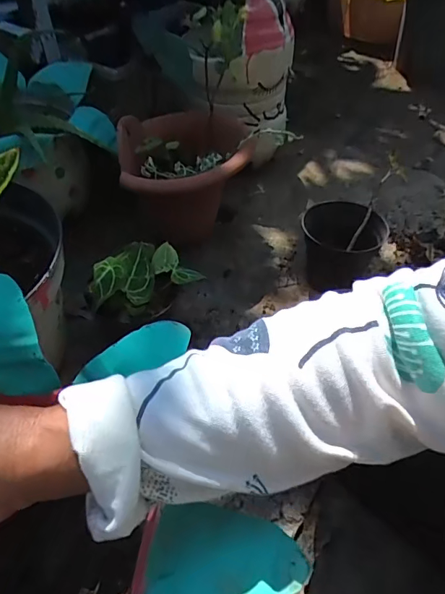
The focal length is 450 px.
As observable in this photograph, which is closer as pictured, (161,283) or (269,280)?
(161,283)

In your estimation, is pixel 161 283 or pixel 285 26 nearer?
pixel 161 283

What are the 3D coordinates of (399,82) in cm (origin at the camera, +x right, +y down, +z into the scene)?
(62.6, -75.8, 157.4)

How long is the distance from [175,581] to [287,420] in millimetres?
119

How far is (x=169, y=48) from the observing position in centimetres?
84.3

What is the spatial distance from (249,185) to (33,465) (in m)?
0.937

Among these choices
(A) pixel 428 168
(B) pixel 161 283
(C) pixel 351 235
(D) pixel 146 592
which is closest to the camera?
(D) pixel 146 592

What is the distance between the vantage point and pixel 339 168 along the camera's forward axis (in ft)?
3.628

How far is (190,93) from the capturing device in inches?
36.52

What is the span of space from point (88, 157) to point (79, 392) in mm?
761

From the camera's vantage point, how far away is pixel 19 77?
2.974ft

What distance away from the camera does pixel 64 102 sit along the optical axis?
87.6cm

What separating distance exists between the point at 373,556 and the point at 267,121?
2.759 ft

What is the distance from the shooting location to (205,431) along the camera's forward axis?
216mm

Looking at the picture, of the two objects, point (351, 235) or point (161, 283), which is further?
point (351, 235)

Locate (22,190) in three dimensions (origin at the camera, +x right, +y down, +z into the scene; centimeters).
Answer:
(-28.3, -15.0, 62.9)

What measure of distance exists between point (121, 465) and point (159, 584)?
0.101 meters

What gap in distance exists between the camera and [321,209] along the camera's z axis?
0.812 meters

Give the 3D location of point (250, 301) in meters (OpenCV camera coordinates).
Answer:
(0.050, 0.009, 0.809)

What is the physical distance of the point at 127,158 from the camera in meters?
0.760

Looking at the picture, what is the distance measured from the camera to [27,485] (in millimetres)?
199

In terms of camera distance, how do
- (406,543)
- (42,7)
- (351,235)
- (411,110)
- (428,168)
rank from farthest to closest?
(411,110) > (428,168) > (42,7) > (351,235) > (406,543)

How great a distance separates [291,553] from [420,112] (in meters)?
1.484
